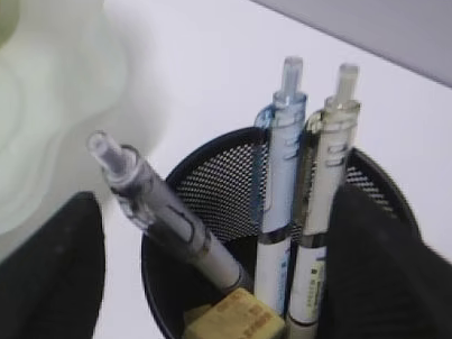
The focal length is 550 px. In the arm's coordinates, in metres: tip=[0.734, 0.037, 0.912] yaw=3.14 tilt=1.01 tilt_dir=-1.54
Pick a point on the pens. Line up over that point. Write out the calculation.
Pens: at (282, 189)
Going straight down, the gripper lands at: (226, 307)
Gap right in the image ≈ 0.018 m
Gap up in the image ≈ 0.023 m
Image right, in the arm's axes = (cos(yaw), sin(yaw)) = (cos(3.14), sin(3.14)) = (-1.000, 0.002)
Image up, in the arm's axes = (-sin(yaw), cos(yaw)) = (-0.002, -1.000)
Move = gap right × image right + gap up × image up = 0.018 × (-1.000, 0.002) + 0.023 × (-0.002, -1.000) = (-0.018, -0.023) m
New position = tip + move = (0.734, 0.037) + (-0.018, -0.023) = (0.716, 0.014) m
Length of the move = √((-0.018)² + (-0.023)²) = 0.029 m
Lined up already (within 0.02 m)? 0.029 ≥ 0.02, so no
